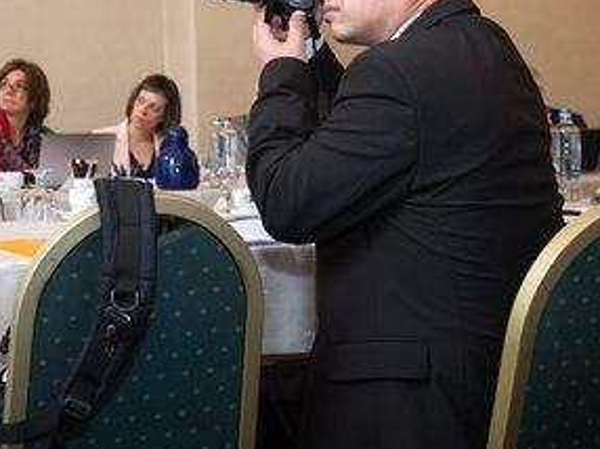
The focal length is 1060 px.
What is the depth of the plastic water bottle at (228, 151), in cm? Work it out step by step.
Edge pixels: (228, 117), (227, 186)
Actual size ≈ 22.1 cm
Apparent size = √((228 - 227)² + (186 - 117)²) = 69 px
Distance from the camera = focal length × actual size / apparent size = 1060 × 22.1 / 69 = 339.5 cm
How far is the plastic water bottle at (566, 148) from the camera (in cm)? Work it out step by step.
Edge pixels: (565, 108), (568, 200)
Actual size ≈ 30.9 cm
Apparent size = √((568 - 565)² + (200 - 108)²) = 92 px
Distance from the camera = focal length × actual size / apparent size = 1060 × 30.9 / 92 = 356.0 cm
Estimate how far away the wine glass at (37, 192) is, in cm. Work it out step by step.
Edge pixels: (39, 169), (39, 221)
Actual size ≈ 13.9 cm
Apparent size = 221 - 169 = 52 px
Distance from the camera = focal length × actual size / apparent size = 1060 × 13.9 / 52 = 283.3 cm
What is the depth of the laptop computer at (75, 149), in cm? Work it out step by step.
Edge pixels: (39, 160), (113, 160)
Actual size ≈ 27.6 cm
Apparent size = 113 - 39 = 74 px
Distance from the camera = focal length × actual size / apparent size = 1060 × 27.6 / 74 = 395.4 cm
